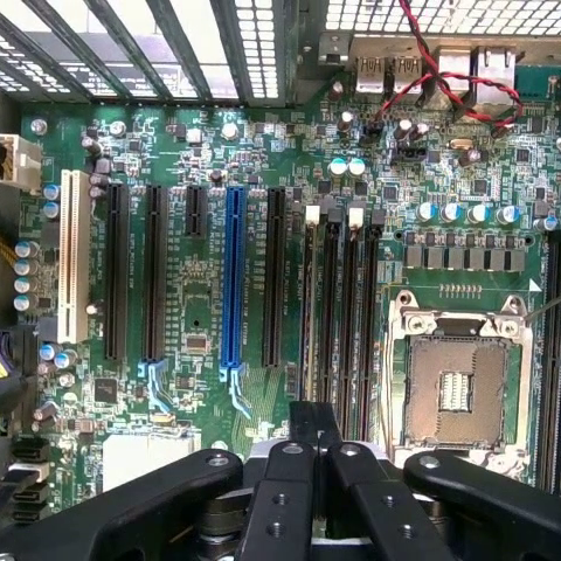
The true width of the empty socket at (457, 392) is 5 cm.
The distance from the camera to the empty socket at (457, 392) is 24 cm.
